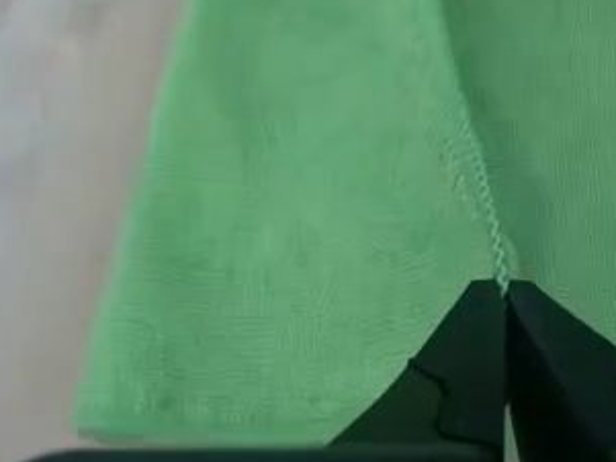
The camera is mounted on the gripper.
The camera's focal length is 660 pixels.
Distance of point column 496, row 315 from the lens?
Roughly 87 millimetres.
Distance of point column 183, row 313 from the lens?
Roughly 226 millimetres.
Distance of point column 602, row 217 from the lens?
Roughly 196 millimetres.
Distance of point column 547, row 383 from the lens?
Roughly 73 millimetres.
